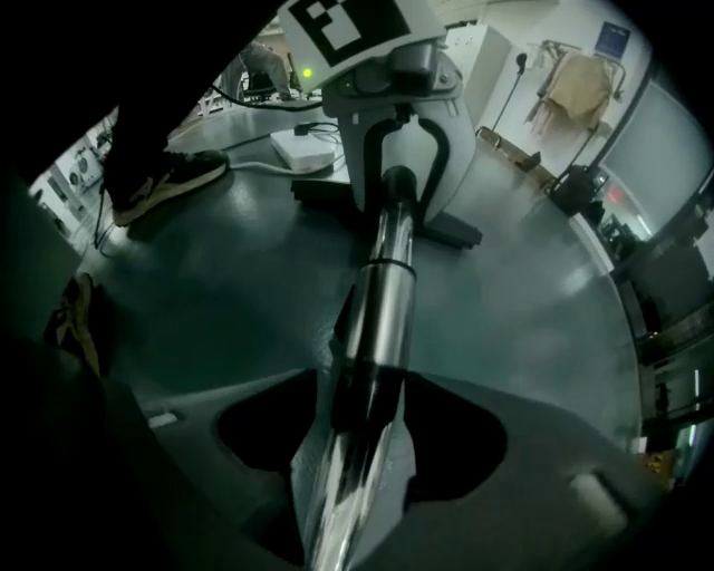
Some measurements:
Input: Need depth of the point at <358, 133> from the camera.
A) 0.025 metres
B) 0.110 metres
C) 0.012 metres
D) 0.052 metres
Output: B)
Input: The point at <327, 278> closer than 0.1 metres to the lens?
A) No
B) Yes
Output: A)
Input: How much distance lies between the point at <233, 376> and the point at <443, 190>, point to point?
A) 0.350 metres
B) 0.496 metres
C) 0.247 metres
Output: C)
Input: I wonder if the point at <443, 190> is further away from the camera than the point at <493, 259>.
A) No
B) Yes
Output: A)
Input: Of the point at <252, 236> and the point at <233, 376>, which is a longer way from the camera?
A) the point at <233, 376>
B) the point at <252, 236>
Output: B)
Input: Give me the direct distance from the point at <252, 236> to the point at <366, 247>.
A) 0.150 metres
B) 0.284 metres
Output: A)
